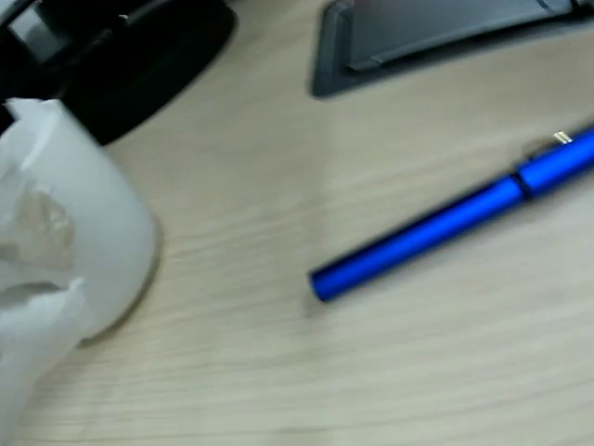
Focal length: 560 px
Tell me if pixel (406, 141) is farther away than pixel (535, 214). yes
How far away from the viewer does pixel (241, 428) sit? 17.2cm
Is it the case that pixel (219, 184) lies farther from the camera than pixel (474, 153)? yes
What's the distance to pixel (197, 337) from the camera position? 20.8cm
